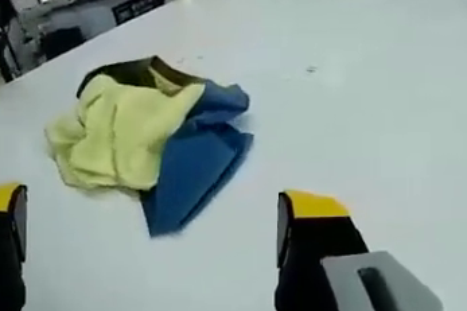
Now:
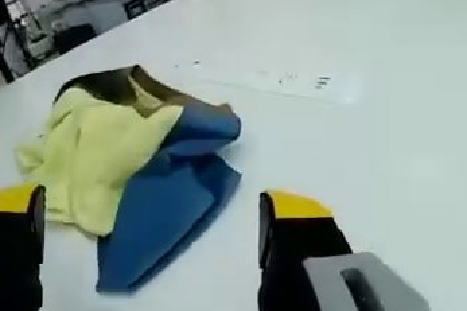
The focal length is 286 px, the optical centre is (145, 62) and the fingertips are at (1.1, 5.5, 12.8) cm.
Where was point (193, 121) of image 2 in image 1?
[213, 96]
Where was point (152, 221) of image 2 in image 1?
[189, 172]
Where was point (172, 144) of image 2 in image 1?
[198, 114]
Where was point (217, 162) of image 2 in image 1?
[232, 129]
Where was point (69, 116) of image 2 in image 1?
[100, 98]
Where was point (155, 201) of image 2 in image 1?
[189, 157]
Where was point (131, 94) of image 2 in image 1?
[151, 81]
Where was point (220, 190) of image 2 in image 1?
[239, 146]
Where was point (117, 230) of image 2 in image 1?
[161, 182]
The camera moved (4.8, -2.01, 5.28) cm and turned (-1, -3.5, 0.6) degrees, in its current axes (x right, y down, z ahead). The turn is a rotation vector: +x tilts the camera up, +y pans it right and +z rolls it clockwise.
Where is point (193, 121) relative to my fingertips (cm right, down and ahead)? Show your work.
In image 1: (213, 96)
Lens distortion: small
Without the rotation = (213, 96) rotated by (1, 3.5, -0.6) degrees = (232, 91)
Parallax in x = 232 - 193 = 39 px
Pixels from centre = 232 - 145 = 87 px
Depth = (focal length * move right - pixels from centre * move ahead) / parallax = (286 * 4.8 - 87 * 5.28) / 39 = (1372.8 - 459.36) / 39 = 913.44 / 39 = 23.4 cm
Right of the camera = (x - centre x) * depth / focal length = (193 - 145) * 23.4 / 286 = 3.9 cm
Down from the camera = (y - centre y) * depth / focal length = (121 - 62) * 23.4 / 286 = 4.8 cm
From the fingertips = (right, down, depth) - fingertips = (3.9, 4.8, 23.4) - (1.1, 5.5, 12.8) = (2.8, -0.7, 10.6) cm
Would the fingertips close on that exact spot? no
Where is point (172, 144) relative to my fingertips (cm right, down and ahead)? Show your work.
In image 1: (198, 114)
Lens distortion: small
Without the rotation = (198, 114) rotated by (1, 3.5, -0.6) degrees = (217, 109)
Parallax in x = 217 - 172 = 45 px
Pixels from centre = 217 - 145 = 72 px
Depth = (focal length * move right - pixels from centre * move ahead) / parallax = (286 * 4.8 - 72 * 5.28) / 45 = (1372.8 - 380.16) / 45 = 992.64 / 45 = 22.1 cm
Right of the camera: about 2.2 cm
Down from the camera: about 6.5 cm
From the fingertips = (right, down, depth) - fingertips = (2.2, 6.5, 22.1) - (1.1, 5.5, 12.8) = (1.1, 1.0, 9.3) cm
Would the fingertips close on that exact spot? no
